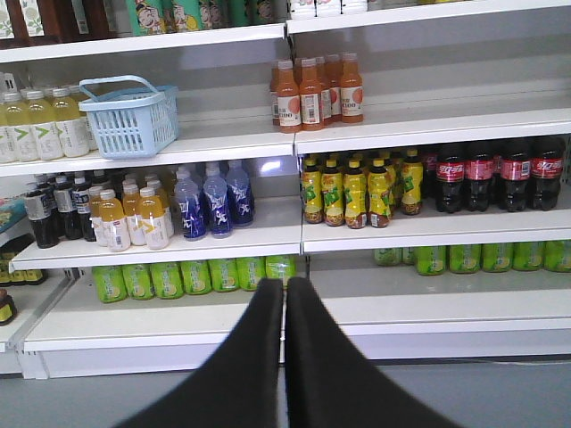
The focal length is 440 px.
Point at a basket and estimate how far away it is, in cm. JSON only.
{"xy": [128, 121], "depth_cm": 112.4}
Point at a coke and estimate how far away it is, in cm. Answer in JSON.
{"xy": [485, 176], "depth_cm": 131.0}
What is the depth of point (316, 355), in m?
0.079
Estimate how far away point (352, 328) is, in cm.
131.1
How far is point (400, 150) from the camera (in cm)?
135.4
